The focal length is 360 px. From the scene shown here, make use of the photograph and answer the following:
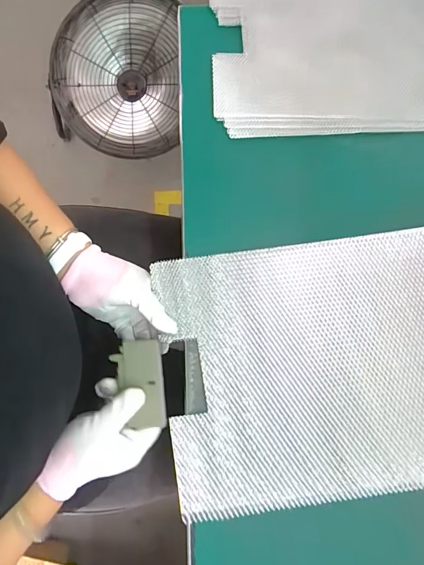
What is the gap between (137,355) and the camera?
0.406m

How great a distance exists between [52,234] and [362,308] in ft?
1.152

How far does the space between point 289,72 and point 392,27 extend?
0.143m

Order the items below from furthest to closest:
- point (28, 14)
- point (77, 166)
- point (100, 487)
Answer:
point (28, 14), point (77, 166), point (100, 487)

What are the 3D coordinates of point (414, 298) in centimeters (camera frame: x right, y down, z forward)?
(21.3, 0.8, 46.2)

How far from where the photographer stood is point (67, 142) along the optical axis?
113.9 centimetres

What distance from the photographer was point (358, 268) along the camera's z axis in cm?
45.1

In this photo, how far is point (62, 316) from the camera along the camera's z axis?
317mm

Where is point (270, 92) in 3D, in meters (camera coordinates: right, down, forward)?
(0.071, -0.242, 0.443)

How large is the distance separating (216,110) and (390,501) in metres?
0.574

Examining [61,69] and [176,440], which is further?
[61,69]

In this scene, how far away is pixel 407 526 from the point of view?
58.1 cm

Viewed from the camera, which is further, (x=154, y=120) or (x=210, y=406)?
(x=154, y=120)

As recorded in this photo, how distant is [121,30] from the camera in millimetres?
783

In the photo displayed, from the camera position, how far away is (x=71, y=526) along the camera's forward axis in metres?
1.088

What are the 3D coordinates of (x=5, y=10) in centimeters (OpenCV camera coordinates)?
(-94.6, -126.5, 133.6)

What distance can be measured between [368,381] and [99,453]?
0.291m

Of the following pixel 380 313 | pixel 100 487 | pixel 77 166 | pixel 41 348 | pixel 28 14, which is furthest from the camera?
pixel 28 14

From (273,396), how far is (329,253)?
0.552ft

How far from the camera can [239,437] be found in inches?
16.38

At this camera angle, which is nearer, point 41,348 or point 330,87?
point 41,348

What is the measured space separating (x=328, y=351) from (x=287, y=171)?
0.676 feet

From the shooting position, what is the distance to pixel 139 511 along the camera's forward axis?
1.094m
